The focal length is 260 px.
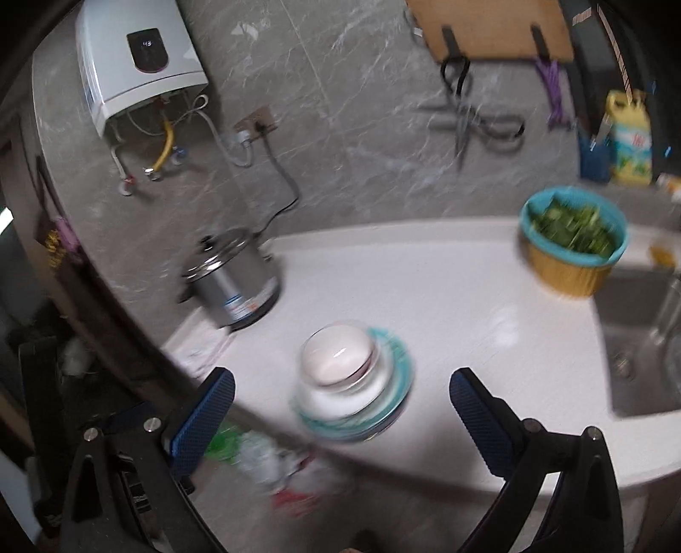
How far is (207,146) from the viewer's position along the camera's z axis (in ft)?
2.329

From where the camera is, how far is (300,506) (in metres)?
0.902

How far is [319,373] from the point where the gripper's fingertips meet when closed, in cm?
25.9

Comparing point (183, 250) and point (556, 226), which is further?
point (183, 250)

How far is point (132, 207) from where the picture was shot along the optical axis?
1.740 feet

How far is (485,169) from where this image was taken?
0.488 metres

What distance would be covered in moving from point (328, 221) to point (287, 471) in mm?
1122

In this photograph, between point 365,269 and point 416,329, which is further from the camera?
point 365,269

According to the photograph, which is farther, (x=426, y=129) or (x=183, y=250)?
(x=183, y=250)

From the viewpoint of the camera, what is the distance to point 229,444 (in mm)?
1110

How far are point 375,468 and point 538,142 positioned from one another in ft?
2.313

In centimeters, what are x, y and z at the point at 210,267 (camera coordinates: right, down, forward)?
(-31.6, -6.5, 56.7)

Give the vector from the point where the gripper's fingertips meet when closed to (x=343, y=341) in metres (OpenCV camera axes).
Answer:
(0.001, 0.036, 0.269)

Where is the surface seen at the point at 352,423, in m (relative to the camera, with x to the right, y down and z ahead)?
(0.015, 0.180, 0.332)

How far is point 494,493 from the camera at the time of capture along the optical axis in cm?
21.6

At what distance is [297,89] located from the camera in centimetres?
52.8

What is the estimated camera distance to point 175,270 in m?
0.679

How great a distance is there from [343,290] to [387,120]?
0.442 metres

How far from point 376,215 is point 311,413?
1.839 feet

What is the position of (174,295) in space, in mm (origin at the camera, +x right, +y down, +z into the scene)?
(-515, 3, 680)

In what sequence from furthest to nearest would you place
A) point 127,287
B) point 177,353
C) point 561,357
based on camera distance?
1. point 177,353
2. point 127,287
3. point 561,357

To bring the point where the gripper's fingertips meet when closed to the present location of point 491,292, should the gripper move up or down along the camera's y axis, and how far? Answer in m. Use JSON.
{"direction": "up", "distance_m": 0.040}

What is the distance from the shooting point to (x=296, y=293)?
28.25 inches

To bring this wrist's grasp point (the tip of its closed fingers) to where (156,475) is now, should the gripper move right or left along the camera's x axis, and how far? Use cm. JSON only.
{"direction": "left", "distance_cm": 5.0}

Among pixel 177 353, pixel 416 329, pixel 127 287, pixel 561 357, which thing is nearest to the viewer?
pixel 561 357

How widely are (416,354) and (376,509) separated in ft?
2.934

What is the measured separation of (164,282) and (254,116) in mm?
573
